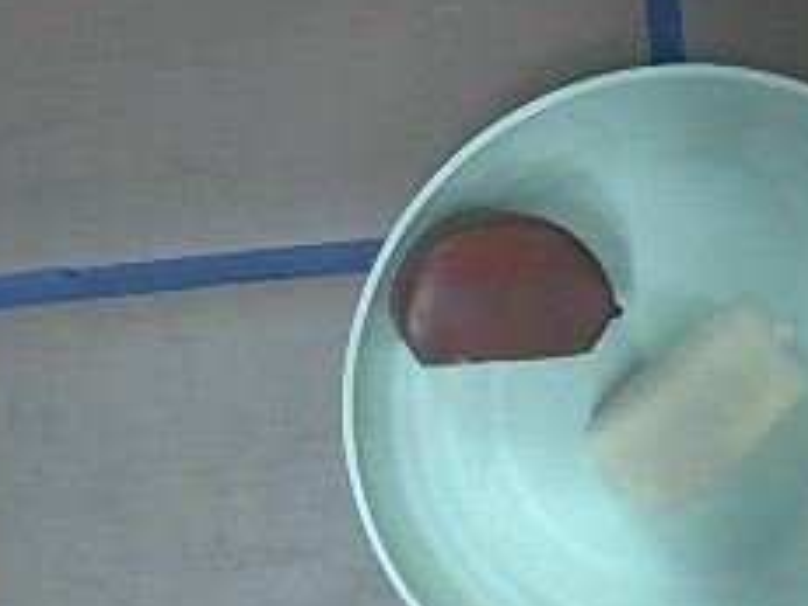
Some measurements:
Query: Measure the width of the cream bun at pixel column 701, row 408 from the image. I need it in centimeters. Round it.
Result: It's about 4 cm across.
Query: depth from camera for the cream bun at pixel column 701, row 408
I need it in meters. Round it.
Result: Its depth is about 0.48 m.
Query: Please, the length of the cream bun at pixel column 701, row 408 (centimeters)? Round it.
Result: Roughly 7 cm.
